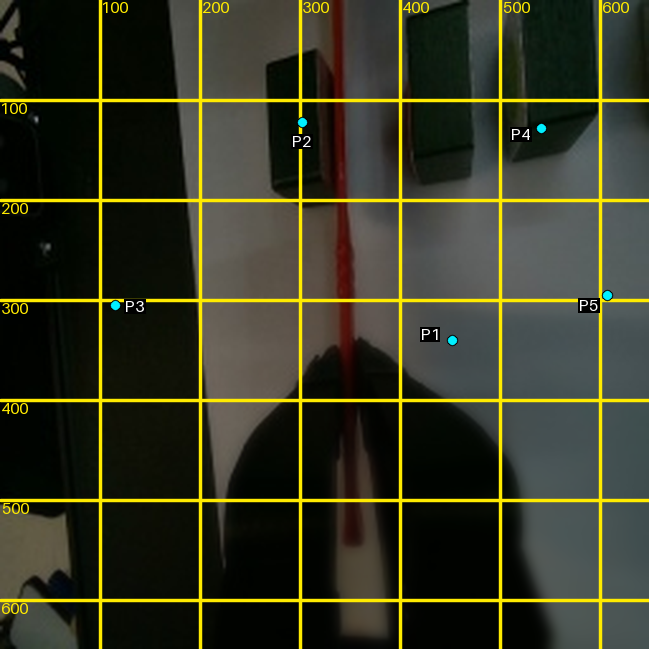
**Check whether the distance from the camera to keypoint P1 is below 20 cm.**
Yes

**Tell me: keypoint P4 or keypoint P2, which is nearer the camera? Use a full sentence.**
For keypoint P4 versus keypoint P2, closer to the camera is keypoint P4.

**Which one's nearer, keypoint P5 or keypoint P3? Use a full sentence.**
Between keypoint P5 and keypoint P3, the one more in the foreground is keypoint P5.

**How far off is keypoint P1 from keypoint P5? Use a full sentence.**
The real-world distance between keypoint P5 and keypoint P1 is approximately 5.9 cm.

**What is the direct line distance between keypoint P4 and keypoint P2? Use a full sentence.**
The vector from keypoint P4 to keypoint P2 has a length of 8.0 cm.

